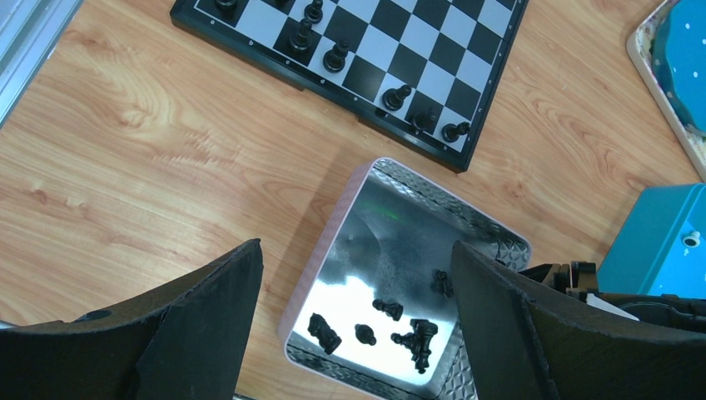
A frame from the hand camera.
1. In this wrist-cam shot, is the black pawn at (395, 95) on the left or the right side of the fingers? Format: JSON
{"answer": "right"}
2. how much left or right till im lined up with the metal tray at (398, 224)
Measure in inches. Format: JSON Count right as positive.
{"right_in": 1.5}
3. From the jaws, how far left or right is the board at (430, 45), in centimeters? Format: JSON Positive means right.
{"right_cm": 6.6}
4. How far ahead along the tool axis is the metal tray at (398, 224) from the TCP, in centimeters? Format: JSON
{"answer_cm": 11.5}
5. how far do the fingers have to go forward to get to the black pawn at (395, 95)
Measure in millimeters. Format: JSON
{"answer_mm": 188}
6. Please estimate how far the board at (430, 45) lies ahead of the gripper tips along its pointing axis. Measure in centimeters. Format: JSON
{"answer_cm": 24.5}
